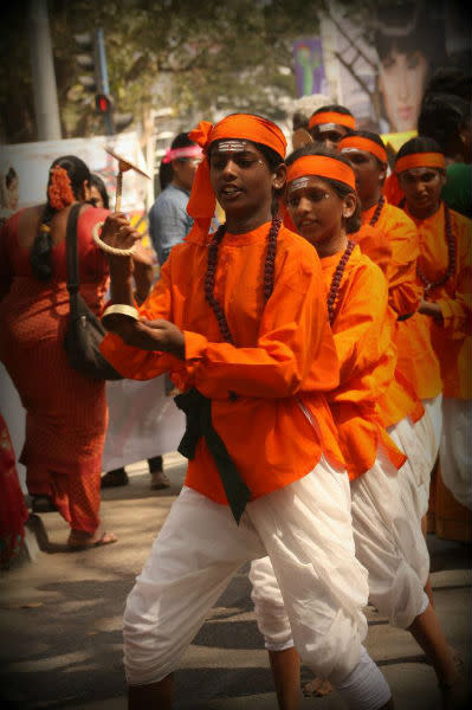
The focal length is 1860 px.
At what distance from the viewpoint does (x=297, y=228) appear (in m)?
7.03

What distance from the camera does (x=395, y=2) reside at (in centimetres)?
4032

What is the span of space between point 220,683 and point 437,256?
3.07 meters

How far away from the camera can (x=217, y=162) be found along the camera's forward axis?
594 cm

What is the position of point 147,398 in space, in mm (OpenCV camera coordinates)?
(-659, 321, 13841)

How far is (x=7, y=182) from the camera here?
13.5 meters

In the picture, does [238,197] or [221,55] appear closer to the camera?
[238,197]

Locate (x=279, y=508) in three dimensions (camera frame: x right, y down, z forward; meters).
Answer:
(0.13, 0.47, 5.74)

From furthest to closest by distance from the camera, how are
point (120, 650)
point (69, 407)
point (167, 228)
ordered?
point (167, 228), point (69, 407), point (120, 650)

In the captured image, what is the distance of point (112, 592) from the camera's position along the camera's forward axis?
31.9 feet

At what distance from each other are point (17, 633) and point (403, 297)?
241 centimetres

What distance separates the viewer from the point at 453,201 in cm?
1085

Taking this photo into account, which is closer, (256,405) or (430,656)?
(256,405)

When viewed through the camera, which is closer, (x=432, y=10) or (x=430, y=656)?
(x=430, y=656)

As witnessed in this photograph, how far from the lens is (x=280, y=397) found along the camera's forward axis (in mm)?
5518

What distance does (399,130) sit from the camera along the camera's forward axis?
140 feet

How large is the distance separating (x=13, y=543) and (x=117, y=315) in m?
5.61

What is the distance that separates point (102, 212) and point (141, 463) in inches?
235

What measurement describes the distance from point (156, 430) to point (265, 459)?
26.7 ft

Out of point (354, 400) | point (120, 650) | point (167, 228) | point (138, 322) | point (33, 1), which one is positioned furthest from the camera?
point (33, 1)

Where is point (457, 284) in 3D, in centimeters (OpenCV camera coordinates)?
(116, -37, 973)

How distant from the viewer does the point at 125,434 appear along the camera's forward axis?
44.3 feet

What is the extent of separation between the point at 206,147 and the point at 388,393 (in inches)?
77.6
